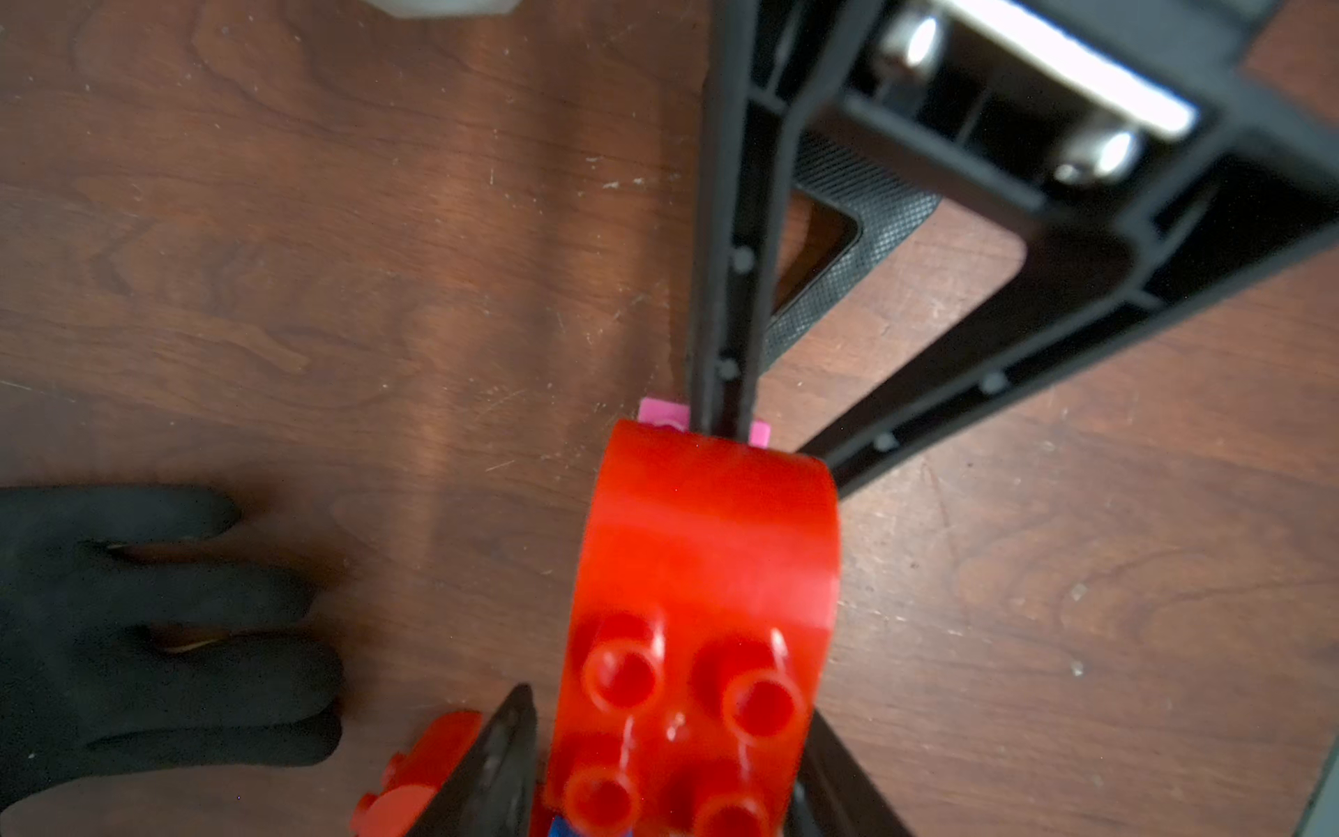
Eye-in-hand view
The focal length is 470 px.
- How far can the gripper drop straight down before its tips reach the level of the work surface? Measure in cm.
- 6.6 centimeters
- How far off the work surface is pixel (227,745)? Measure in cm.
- 2.0 centimeters
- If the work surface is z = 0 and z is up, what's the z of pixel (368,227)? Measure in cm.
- 0.0 centimeters
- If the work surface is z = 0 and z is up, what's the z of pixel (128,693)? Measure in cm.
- 2.7 centimeters
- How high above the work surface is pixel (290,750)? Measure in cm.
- 1.9 centimeters
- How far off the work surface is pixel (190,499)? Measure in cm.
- 1.7 centimeters
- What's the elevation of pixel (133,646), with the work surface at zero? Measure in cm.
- 2.0 centimeters
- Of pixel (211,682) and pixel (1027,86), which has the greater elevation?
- pixel (1027,86)
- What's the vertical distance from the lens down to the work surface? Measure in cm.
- 15.4 centimeters
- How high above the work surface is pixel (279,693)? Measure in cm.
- 2.3 centimeters
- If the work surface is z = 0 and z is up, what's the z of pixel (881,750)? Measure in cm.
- 0.0 centimeters
